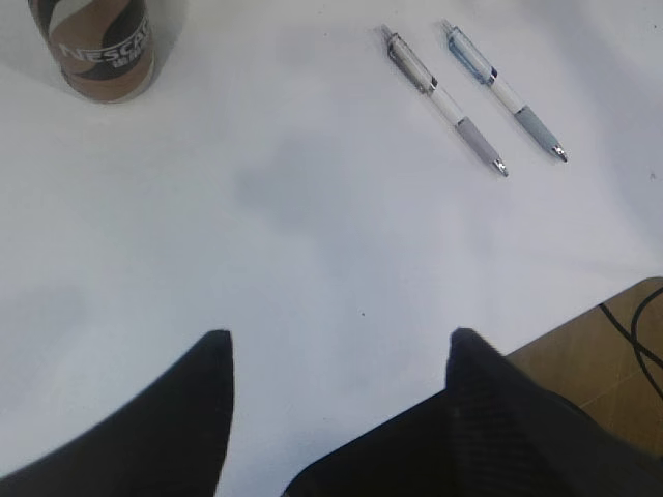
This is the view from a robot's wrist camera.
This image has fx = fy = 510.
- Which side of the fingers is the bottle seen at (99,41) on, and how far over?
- Left by 12.3 cm.
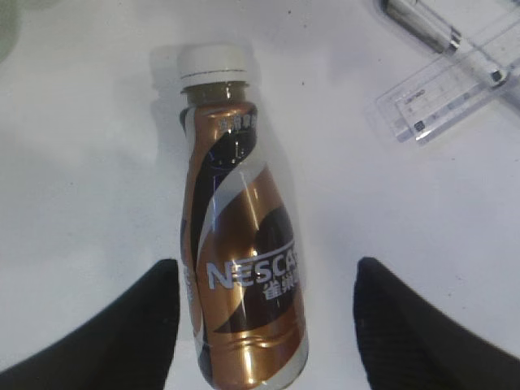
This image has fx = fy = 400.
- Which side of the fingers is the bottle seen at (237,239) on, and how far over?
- Left by 1.3 cm.
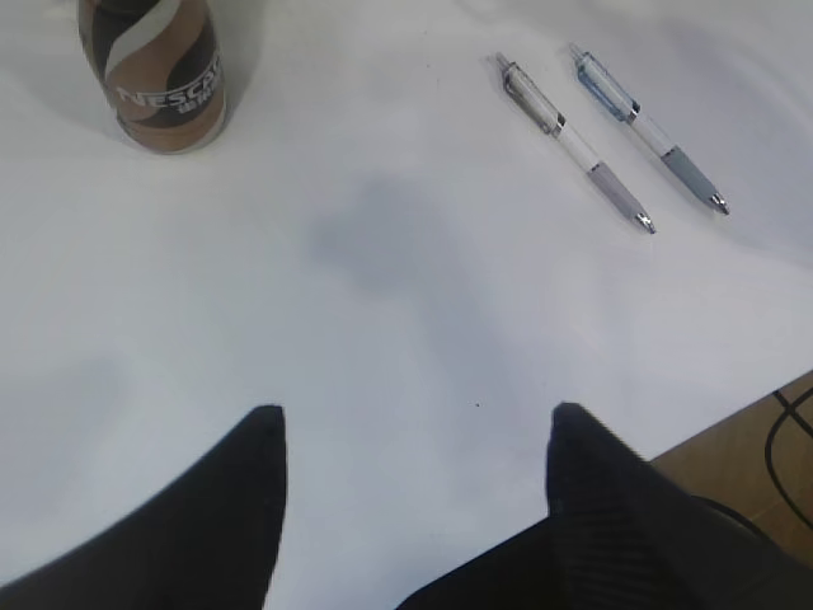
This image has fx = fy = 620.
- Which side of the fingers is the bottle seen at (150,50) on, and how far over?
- Left by 10.8 cm.
